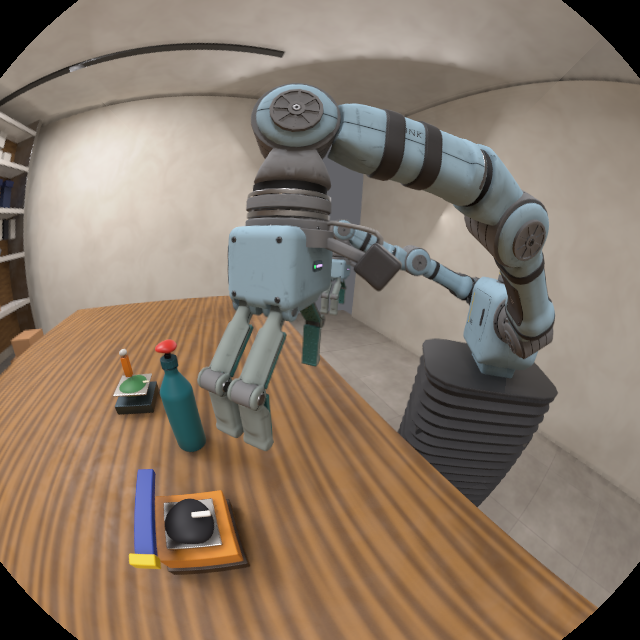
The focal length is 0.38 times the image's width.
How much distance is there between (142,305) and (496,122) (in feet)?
10.789

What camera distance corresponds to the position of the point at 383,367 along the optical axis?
2423 millimetres

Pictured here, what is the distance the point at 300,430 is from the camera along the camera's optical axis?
507 mm

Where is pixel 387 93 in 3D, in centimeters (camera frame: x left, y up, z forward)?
(-75.9, 254.5, 178.8)

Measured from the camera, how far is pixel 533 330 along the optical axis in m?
0.283

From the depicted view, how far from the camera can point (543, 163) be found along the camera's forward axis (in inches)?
40.71

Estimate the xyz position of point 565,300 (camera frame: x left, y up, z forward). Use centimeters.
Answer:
(-184.5, 14.7, 113.9)

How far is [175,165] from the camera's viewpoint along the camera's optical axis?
195.9 cm

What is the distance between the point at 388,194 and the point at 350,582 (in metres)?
3.459

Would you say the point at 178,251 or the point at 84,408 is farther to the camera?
the point at 178,251

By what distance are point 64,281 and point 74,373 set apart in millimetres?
2588

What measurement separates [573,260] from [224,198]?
3364mm

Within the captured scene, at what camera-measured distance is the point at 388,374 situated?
2293mm

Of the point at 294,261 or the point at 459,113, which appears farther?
the point at 459,113

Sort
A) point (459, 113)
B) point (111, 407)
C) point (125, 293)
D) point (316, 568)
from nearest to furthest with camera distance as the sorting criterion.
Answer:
1. point (316, 568)
2. point (111, 407)
3. point (459, 113)
4. point (125, 293)

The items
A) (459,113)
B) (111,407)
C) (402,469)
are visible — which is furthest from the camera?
(459,113)

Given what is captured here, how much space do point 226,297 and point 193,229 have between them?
139.3 centimetres

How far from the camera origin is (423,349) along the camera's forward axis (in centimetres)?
69.2

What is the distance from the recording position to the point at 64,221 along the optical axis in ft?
4.893

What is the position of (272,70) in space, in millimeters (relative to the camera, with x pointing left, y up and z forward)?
(480, 2520, 1467)

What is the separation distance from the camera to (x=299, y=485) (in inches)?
14.40

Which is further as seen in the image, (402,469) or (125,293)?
(125,293)

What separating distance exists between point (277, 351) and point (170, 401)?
33.4cm
